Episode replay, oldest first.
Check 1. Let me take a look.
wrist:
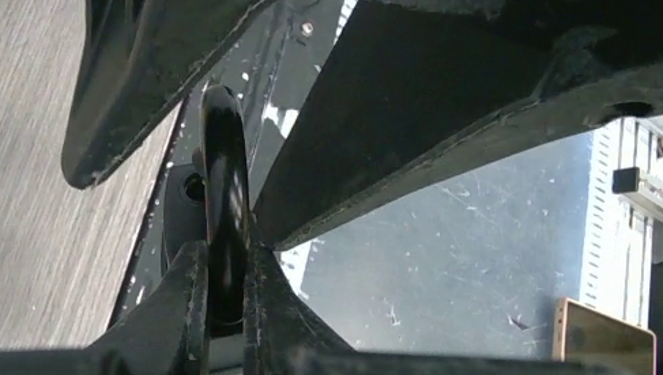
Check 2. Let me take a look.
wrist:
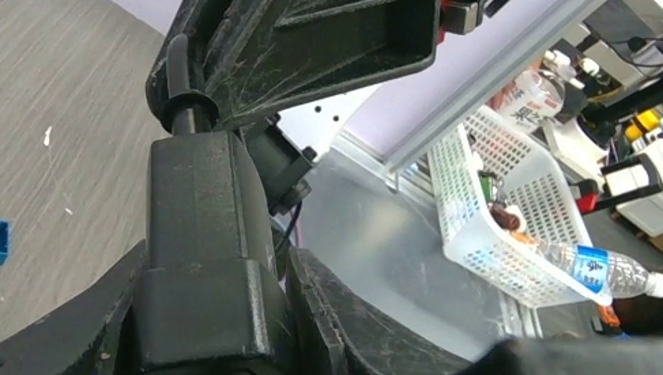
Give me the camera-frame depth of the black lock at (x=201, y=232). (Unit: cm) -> 9.9
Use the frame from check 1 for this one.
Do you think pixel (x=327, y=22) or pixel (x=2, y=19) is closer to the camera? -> pixel (x=2, y=19)
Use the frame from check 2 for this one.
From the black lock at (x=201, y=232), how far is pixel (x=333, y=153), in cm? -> 78.0
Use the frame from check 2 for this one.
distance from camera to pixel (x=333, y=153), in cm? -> 87.7
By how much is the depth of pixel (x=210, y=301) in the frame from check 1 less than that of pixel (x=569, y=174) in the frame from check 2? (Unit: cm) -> 125.9
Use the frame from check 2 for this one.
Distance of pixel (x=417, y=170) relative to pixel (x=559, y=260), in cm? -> 25.1
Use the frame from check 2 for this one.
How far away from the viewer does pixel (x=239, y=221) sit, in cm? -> 10.1
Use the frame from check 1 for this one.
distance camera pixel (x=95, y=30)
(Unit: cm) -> 10.6
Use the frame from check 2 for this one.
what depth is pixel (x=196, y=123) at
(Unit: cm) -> 12.6
